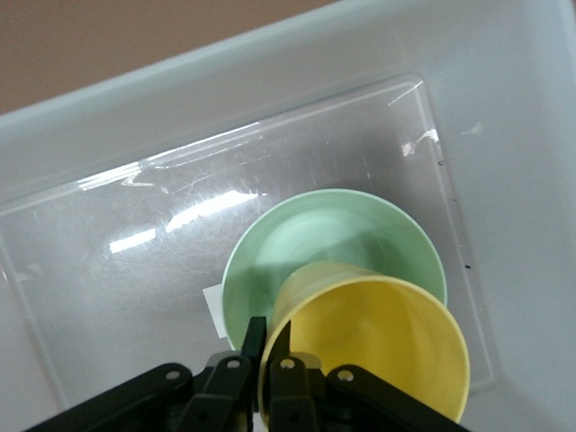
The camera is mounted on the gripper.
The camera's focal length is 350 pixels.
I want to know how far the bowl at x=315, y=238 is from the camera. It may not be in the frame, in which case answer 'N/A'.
8.6 in.
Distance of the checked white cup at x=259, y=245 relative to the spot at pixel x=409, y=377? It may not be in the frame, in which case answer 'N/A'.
N/A
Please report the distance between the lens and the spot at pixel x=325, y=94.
8.4 in.
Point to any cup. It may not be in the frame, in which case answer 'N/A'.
x=378, y=352
